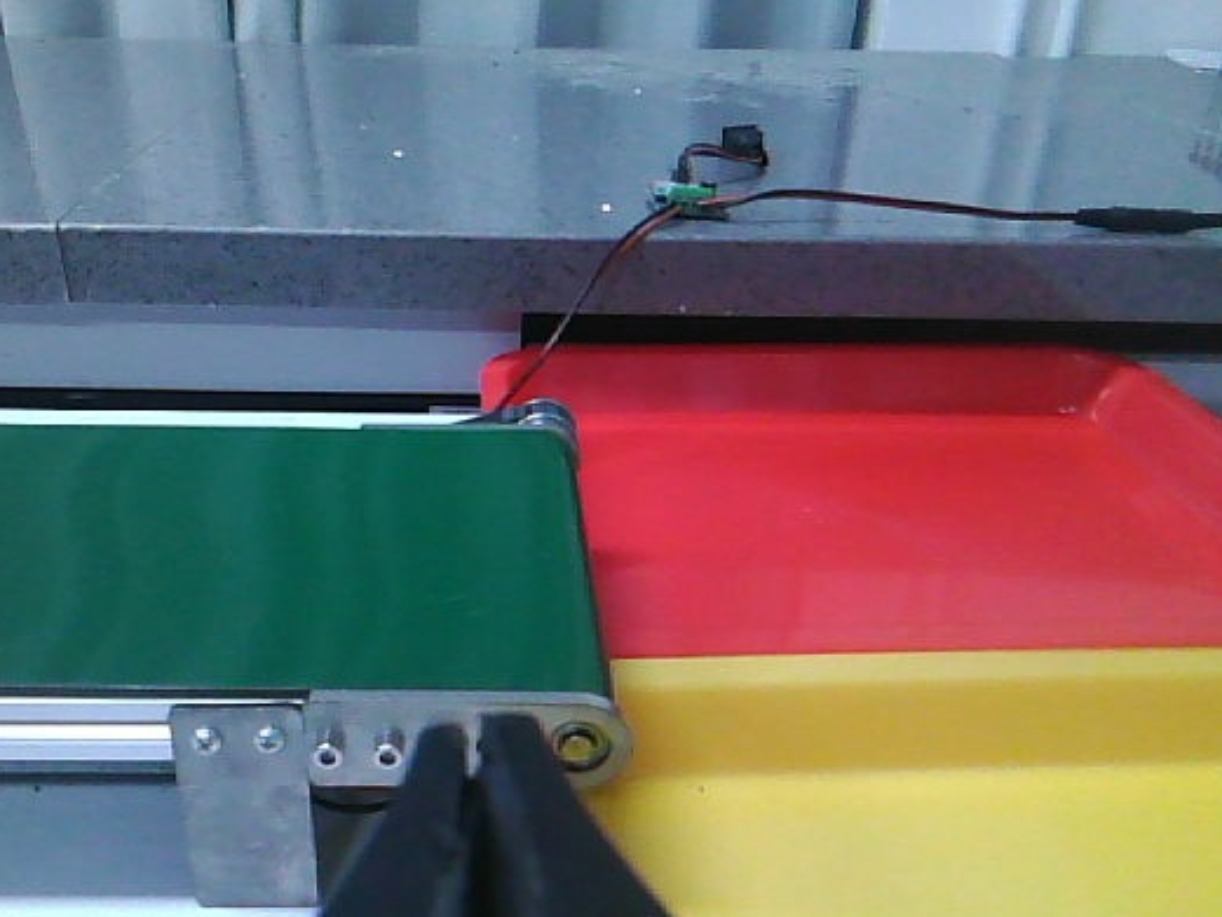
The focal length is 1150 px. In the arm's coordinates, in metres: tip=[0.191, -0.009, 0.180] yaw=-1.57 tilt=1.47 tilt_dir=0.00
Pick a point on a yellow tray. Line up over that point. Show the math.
Yellow tray: at (899, 852)
Spot straight below the gripper: below the image
Gap right in the image ≈ 0.115 m
Gap up in the image ≈ 0.163 m
Image right, in the arm's axes = (cos(yaw), sin(yaw)) = (cos(-1.57), sin(-1.57)) = (0.001, -1.000)
Image up, in the arm's axes = (-sin(yaw), cos(yaw)) = (1.000, 0.001)
Move = gap right · image right + gap up · image up = 0.115 · (0.001, -1.000) + 0.163 · (1.000, 0.001) = (0.163, -0.115) m
Goal = tip + move = (0.191, -0.009) + (0.163, -0.115) = (0.354, -0.124) m
Length of the move = √(0.163² + (-0.115)²) = 0.199 m
Lined up already (within 0.02 m)? 0.199 ≥ 0.02, so no
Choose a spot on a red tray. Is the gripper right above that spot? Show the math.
Red tray: at (854, 491)
Spot straight below the gripper: below the image
Gap right in the image ≈ 0.165 m
Gap up in the image ≈ 0.381 m
Image right, in the arm's axes = (cos(yaw), sin(yaw)) = (cos(-1.57), sin(-1.57)) = (0.001, -1.000)
Image up, in the arm's axes = (-sin(yaw), cos(yaw)) = (1.000, 0.001)
Move = gap right · image right + gap up · image up = 0.165 · (0.001, -1.000) + 0.381 · (1.000, 0.001) = (0.381, -0.165) m
Goal = tip + move = (0.191, -0.009) + (0.381, -0.165) = (0.572, -0.174) m
Length of the move = √(0.381² + (-0.165)²) = 0.415 m
Lined up (within 0.02 m)? 0.415 ≥ 0.02, so no
